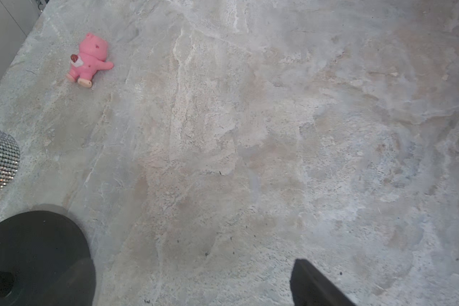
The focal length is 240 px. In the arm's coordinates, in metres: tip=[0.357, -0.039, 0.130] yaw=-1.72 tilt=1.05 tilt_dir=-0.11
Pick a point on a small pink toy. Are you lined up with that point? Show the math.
Small pink toy: at (87, 62)
Going straight down, the gripper lands at: (202, 283)
Offset right in the image ≈ -0.135 m
Offset up in the image ≈ 0.214 m
Image right, in the arm's axes = (cos(yaw), sin(yaw)) = (cos(-1.72), sin(-1.72)) = (-0.149, -0.989)
Image up, in the arm's axes = (-sin(yaw), cos(yaw)) = (0.989, -0.149)
Move = offset right × image right + offset up × image up = -0.135 × (-0.149, -0.989) + 0.214 × (0.989, -0.149) = (0.232, 0.102) m
New position = tip + move = (0.357, -0.039) + (0.232, 0.102) = (0.589, 0.063) m
Length of the move = √(0.232² + 0.102²) = 0.253 m
Lined up (within 0.02 m)? 0.253 ≥ 0.02, so no
